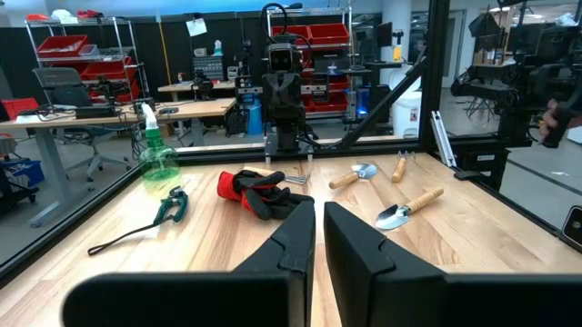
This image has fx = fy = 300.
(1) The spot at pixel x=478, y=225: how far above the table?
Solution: ~0.0 in.
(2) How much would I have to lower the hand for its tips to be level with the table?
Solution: ~7.7 in.
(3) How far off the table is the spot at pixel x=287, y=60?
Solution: ~9.5 in.
